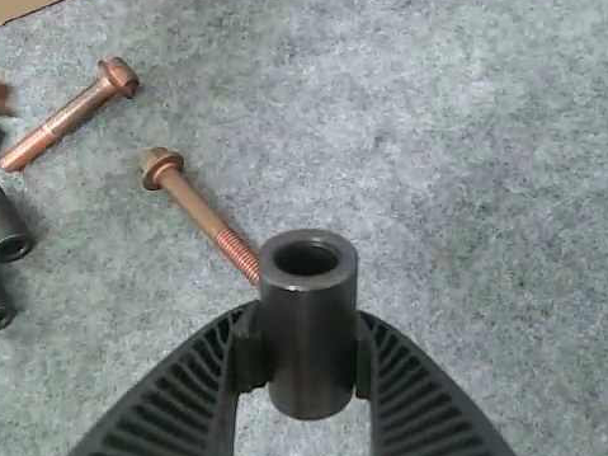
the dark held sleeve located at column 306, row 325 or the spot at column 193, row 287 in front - The dark held sleeve located at column 306, row 325.
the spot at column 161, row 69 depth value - 0.28 m.
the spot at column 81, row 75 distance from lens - 0.29 m.
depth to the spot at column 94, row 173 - 0.27 m.
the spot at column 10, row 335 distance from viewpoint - 0.26 m.
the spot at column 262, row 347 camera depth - 0.12 m.
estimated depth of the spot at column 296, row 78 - 0.26 m.
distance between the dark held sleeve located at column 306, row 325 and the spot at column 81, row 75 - 0.23 m.
